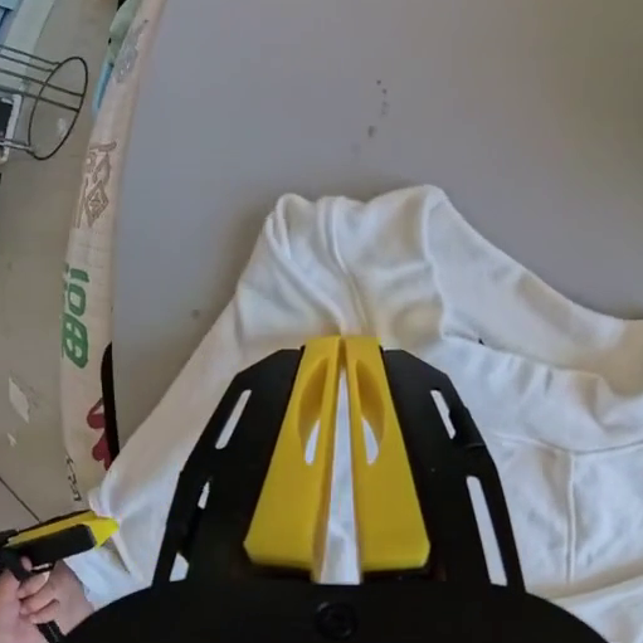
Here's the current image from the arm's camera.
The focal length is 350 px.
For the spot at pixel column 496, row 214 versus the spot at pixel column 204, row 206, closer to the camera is the spot at pixel column 496, row 214.
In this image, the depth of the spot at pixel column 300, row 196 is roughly 7.3 inches.
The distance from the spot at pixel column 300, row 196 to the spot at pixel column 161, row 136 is 4.8 inches.
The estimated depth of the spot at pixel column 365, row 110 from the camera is 6.7 inches.
